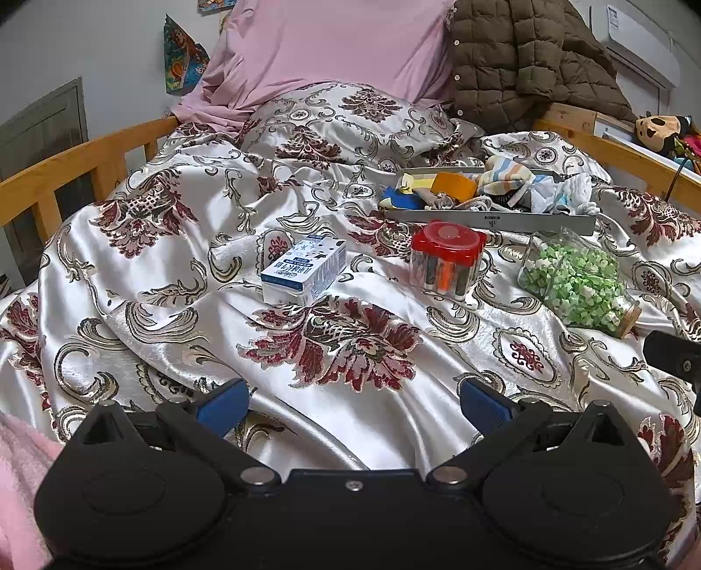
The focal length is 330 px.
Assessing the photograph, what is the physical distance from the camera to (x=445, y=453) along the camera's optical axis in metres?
0.178

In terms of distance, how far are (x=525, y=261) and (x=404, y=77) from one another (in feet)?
3.685

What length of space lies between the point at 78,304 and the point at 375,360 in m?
0.270

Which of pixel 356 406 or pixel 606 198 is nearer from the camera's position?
pixel 356 406

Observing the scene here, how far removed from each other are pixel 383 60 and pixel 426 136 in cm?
59.5

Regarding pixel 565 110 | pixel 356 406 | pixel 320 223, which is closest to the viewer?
pixel 356 406

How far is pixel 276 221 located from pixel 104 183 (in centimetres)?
43.5

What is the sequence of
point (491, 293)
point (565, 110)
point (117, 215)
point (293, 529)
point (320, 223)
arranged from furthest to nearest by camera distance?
1. point (565, 110)
2. point (320, 223)
3. point (491, 293)
4. point (117, 215)
5. point (293, 529)

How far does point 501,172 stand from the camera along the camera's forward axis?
48.9 centimetres

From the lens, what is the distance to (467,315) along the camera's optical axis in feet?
1.126

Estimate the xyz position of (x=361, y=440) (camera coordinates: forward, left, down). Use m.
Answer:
(0.188, -0.004, 0.085)

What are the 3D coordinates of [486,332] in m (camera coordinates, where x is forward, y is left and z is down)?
(0.324, -0.137, 0.033)

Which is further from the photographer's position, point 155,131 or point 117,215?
point 155,131

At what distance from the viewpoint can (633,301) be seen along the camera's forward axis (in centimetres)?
29.1

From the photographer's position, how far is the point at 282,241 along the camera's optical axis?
1.388ft

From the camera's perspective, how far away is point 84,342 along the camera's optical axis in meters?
0.189

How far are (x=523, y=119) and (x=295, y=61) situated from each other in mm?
851

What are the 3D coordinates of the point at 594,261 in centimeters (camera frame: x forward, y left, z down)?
(34.0, -30.9, -5.1)

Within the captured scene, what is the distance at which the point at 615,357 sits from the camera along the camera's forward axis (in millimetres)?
277

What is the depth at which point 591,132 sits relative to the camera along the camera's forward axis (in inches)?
25.19

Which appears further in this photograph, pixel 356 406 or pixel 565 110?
pixel 565 110

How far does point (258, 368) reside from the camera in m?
0.241

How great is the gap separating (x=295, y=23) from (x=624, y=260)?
52.62 inches
